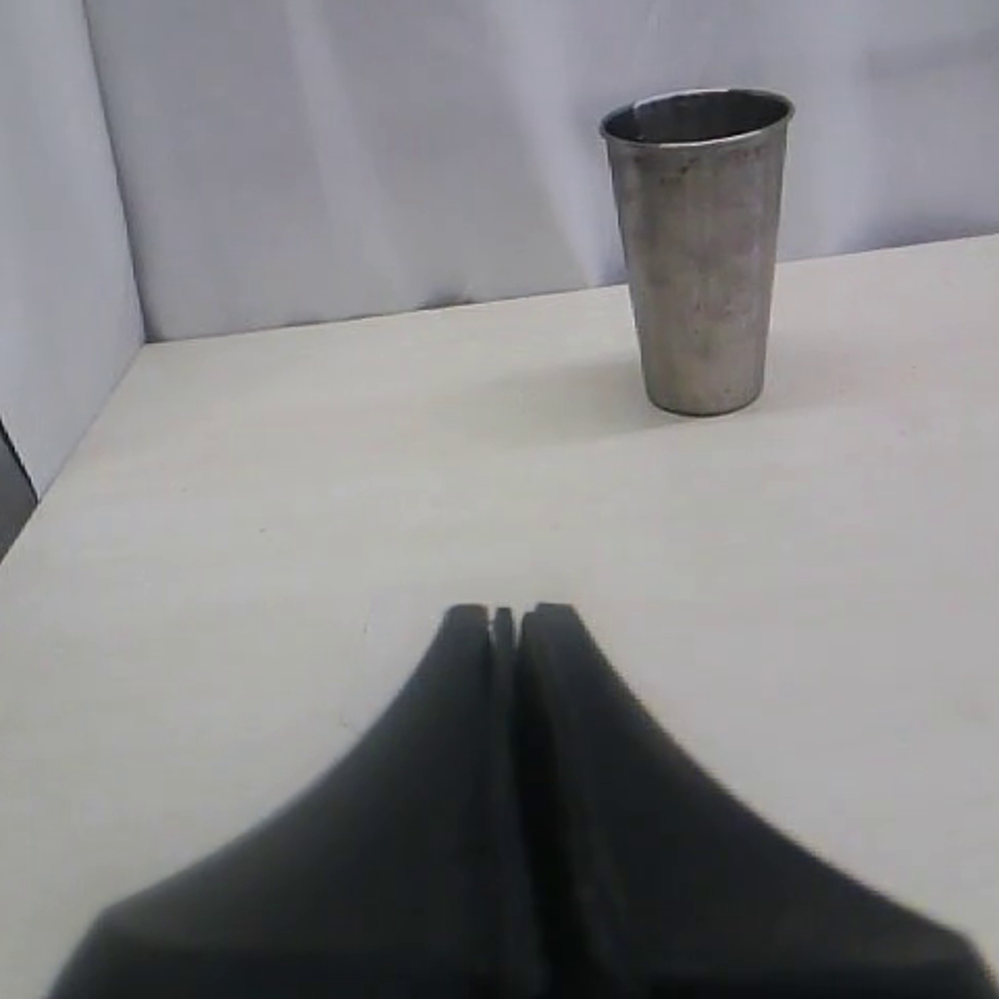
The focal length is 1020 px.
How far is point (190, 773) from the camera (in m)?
0.367
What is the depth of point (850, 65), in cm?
63.5
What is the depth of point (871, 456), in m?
0.477
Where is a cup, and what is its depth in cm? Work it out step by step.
Position in the image: (700, 252)
Edge pixels: (696, 90), (696, 415)
Span in the image = 415 − 90 = 325 px
True span ≈ 16.3 cm
Distance = focal length × true span ÷ span in the image = 1020 × 16.3 ÷ 325 = 51.2 cm
